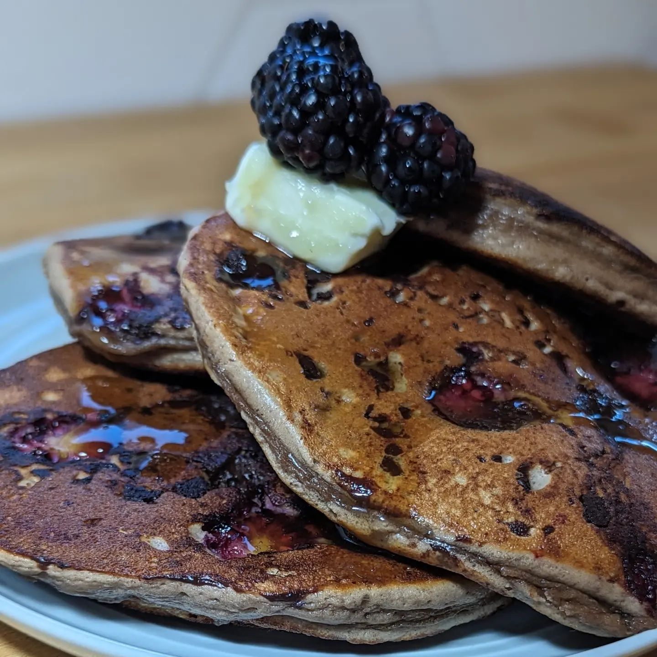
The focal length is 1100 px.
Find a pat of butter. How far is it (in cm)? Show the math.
Position in the image: (309, 211)
Endpoints: (227, 183), (386, 242)
Apparent size = √((386 − 227)² + (242 − 183)²) = 170 px
True size ≈ 2.8 cm
Depth = focal length × true size ÷ apparent size = 1100 × 2.8 ÷ 170 = 18.1 cm
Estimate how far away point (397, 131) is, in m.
0.174
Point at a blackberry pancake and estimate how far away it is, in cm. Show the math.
Position in the image: (127, 297)
Endpoints: (59, 242), (203, 372)
Apparent size = √((203 − 59)² + (372 − 242)²) = 194 px
True size ≈ 3.5 cm
Depth = focal length × true size ÷ apparent size = 1100 × 3.5 ÷ 194 = 19.8 cm
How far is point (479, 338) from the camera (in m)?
0.181
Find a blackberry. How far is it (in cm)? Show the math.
Position in the image: (318, 101)
Endpoints: (302, 23), (334, 178)
Apparent size = √((334 − 302)² + (178 − 23)²) = 158 px
True size ≈ 2.5 cm
Depth = focal length × true size ÷ apparent size = 1100 × 2.5 ÷ 158 = 17.4 cm
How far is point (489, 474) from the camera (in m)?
0.160
